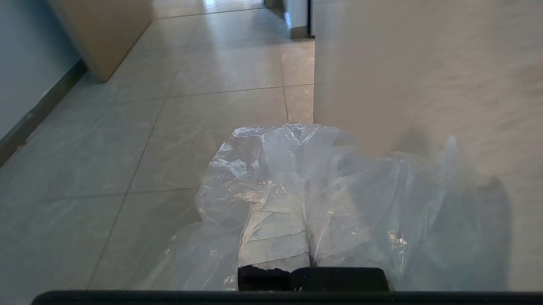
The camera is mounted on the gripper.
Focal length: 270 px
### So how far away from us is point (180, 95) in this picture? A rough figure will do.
143 cm

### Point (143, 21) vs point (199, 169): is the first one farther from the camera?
Yes

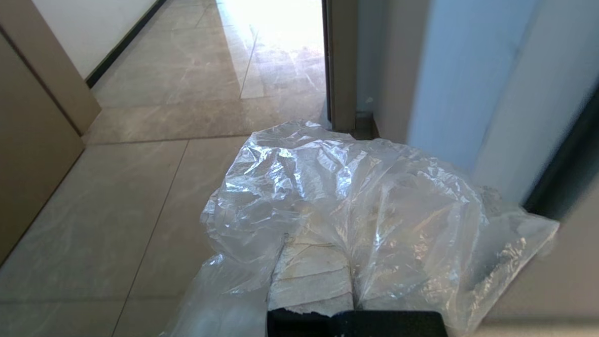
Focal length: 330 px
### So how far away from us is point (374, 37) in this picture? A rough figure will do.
97 cm

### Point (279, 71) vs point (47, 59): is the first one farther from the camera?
Yes

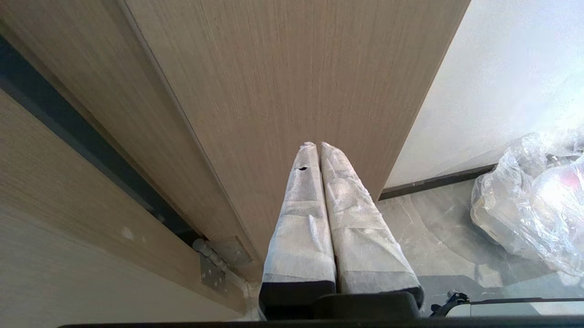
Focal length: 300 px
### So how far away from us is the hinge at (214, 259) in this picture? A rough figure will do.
50 cm

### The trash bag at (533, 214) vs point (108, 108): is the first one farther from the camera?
Yes

